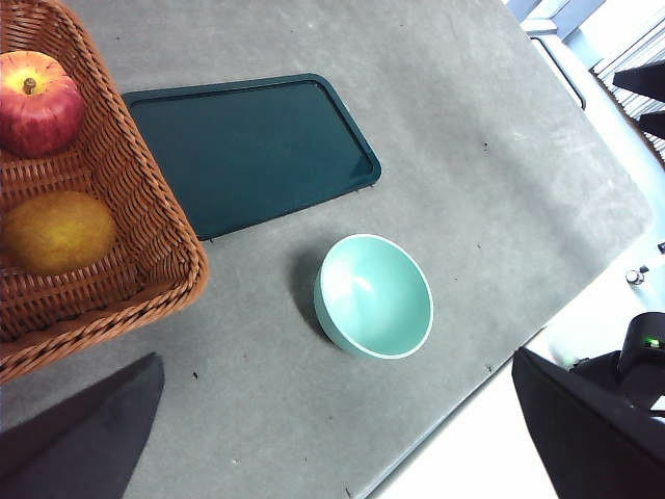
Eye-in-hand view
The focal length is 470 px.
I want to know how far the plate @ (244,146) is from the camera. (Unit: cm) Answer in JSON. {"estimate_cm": 49.4}
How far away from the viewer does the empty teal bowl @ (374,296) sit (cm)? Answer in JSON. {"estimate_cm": 48.4}
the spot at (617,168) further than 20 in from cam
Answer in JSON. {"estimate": true}
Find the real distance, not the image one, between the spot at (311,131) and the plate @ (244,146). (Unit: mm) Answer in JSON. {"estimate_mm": 91}
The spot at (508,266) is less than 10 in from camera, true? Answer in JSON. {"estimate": false}
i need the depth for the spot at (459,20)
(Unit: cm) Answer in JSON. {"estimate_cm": 86.2}
